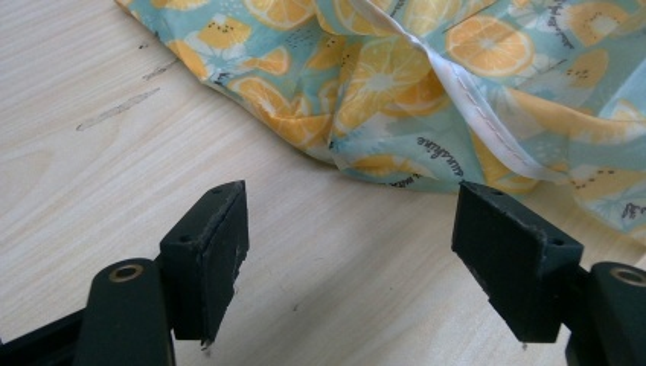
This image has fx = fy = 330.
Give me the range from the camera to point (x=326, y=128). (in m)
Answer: 0.163
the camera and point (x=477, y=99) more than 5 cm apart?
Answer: Yes
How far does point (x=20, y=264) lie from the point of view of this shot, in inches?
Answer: 6.1
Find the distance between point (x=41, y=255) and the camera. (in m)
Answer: 0.156
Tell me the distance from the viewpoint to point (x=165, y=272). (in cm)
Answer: 7.0
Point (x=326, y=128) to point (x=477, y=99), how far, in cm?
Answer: 7.0
